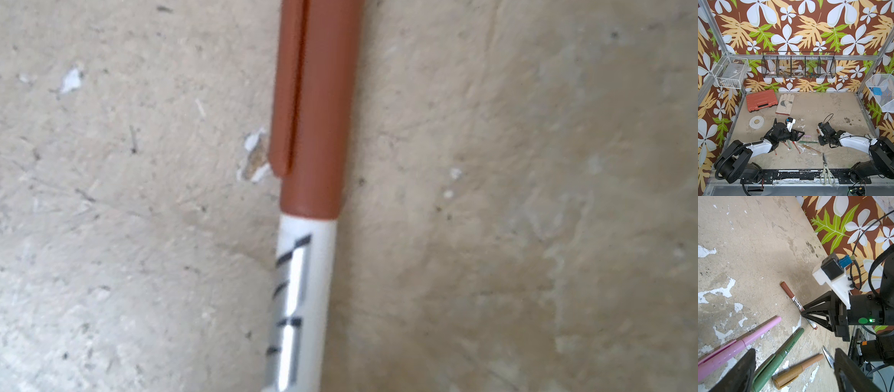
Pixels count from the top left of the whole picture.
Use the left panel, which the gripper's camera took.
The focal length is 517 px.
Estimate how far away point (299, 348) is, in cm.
8.8
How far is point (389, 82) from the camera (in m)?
0.094
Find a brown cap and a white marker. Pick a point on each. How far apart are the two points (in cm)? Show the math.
Brown cap: pixel (319, 81), depth ≈ 8.7 cm
White marker: pixel (291, 343), depth ≈ 8.8 cm
Offset across the image ≈ 4.2 cm
Depth offset = 8.8 − 8.7 = 0.1 cm
Total distance = √(offset across the image² + depth offset²) = √(4.2² + 0.1²) = 4.2 cm
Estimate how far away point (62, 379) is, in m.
0.101
